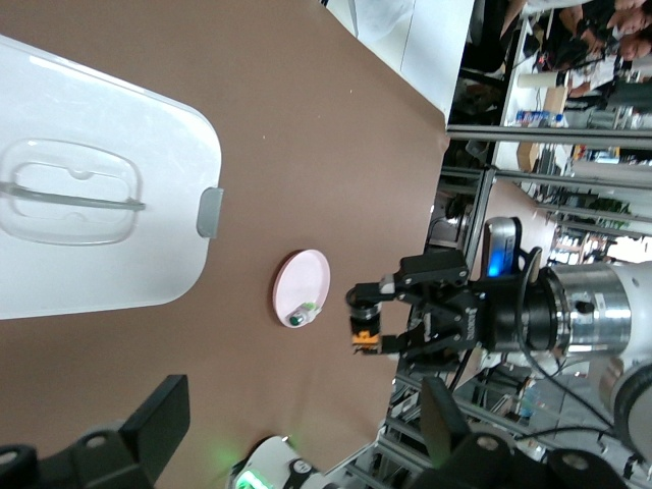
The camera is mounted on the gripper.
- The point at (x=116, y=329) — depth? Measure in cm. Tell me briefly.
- From the lens, the point at (x=116, y=329) is about 59.3 cm away.
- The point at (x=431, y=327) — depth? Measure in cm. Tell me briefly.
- From the lens, the point at (x=431, y=327) is about 38.5 cm away.
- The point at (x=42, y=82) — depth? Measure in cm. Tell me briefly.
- From the lens, the point at (x=42, y=82) is about 33.6 cm away.
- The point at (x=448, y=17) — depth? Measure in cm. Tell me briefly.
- From the lens, the point at (x=448, y=17) is about 123.1 cm away.
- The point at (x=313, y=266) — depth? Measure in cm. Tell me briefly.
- From the lens, the point at (x=313, y=266) is about 92.2 cm away.
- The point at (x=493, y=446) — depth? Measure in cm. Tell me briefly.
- From the lens, the point at (x=493, y=446) is about 10.3 cm away.
